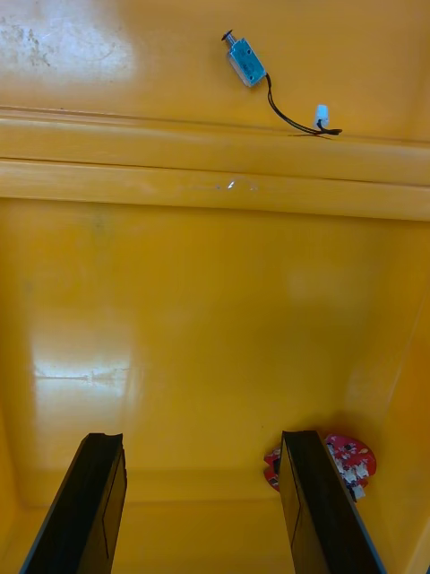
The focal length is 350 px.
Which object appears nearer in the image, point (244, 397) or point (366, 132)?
point (366, 132)

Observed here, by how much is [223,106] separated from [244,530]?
12.77 inches

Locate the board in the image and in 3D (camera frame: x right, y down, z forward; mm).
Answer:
[352,459], at (119, 147, 283)

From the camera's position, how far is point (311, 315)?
247 millimetres

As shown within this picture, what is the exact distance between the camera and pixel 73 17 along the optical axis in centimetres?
17.4

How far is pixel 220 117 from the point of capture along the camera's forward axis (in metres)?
0.195

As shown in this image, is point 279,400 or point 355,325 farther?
point 279,400

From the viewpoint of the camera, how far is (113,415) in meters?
0.268

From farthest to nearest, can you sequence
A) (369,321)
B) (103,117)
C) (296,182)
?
(369,321)
(103,117)
(296,182)

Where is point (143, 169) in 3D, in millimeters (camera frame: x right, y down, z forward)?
(-25, -44, 141)

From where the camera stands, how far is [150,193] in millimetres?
145

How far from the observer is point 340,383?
0.889ft

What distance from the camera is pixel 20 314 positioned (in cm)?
23.1

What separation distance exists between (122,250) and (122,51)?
0.108m

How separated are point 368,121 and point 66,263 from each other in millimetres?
200

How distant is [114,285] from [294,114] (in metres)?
0.149

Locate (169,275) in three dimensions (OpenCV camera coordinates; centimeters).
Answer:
(-2.4, -0.2, 22.8)

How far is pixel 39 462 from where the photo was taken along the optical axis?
0.280 m
